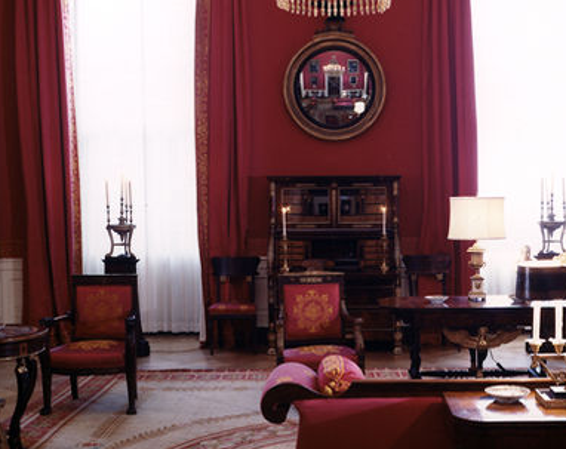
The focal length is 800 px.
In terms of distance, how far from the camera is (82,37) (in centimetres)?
848

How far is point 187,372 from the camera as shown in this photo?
7097 mm

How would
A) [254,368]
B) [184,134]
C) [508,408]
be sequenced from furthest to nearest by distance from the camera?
1. [184,134]
2. [254,368]
3. [508,408]

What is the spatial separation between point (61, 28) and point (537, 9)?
4950 millimetres

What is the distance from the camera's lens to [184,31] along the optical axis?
8.50 metres

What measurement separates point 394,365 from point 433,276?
125 cm

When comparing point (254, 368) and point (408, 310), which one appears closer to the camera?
point (408, 310)

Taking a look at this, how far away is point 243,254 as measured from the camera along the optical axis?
820 cm

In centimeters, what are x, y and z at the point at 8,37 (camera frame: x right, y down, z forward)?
(-284, -194, 823)

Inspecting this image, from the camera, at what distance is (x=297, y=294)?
609 cm

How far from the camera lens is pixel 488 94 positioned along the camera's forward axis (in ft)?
27.1

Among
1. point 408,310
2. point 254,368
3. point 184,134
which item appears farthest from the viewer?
point 184,134

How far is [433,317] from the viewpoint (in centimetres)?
572

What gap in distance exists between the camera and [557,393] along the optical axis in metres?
3.10

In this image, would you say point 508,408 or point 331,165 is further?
point 331,165

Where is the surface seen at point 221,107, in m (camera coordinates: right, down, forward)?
(-0.62, -1.19, 8.07)

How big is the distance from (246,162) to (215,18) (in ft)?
4.91

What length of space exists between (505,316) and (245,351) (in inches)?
121

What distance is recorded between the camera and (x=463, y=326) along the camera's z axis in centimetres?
569

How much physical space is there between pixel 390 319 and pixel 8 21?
16.2ft

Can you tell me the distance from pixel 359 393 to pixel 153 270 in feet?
18.3

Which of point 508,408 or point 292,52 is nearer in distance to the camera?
point 508,408

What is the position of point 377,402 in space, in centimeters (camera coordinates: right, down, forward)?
(38, 71, 326)
